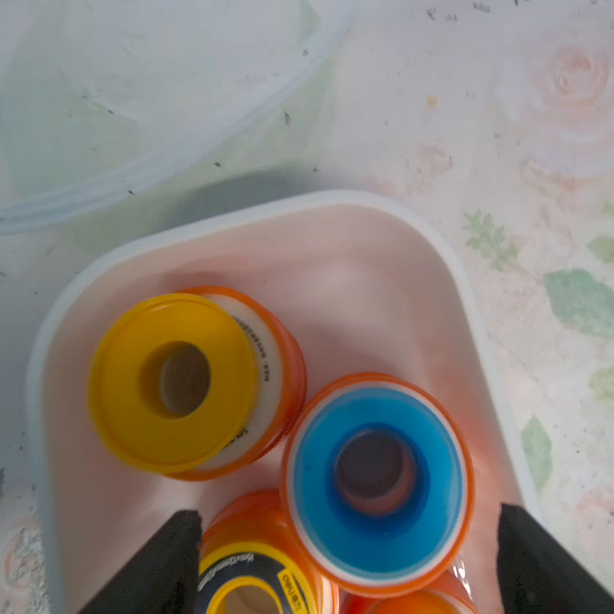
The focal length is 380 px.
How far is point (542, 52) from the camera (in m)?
0.228
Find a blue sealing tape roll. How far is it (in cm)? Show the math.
Pixel: (379, 553)
Edges: (291, 514), (465, 451)
Size in pixels = √((465 − 291)² + (514 − 451)²) = 185 px
Physical size ≈ 6.8 cm
Distance from the camera = focal length × physical size ÷ size in pixels = 380 × 6.8 ÷ 185 = 14.0 cm
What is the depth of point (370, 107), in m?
0.222
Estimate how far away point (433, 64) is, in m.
0.227
